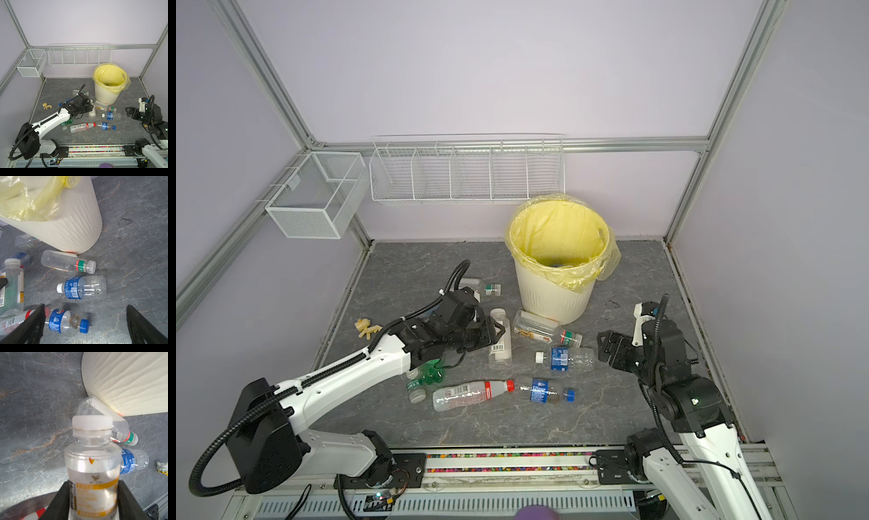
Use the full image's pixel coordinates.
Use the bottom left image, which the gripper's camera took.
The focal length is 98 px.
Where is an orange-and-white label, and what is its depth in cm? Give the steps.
Position in the image: (95, 498)
Edges: (70, 494), (116, 492)
Apparent span = sqrt((116 - 70)^2 + (494 - 492)^2) = 46 px
Physical span: about 3.9 cm
Distance = focal length * physical span / apparent span = 98 * 3.9 / 46 = 8.3 cm
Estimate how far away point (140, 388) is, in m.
0.156
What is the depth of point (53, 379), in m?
0.217
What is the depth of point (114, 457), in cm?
8.2
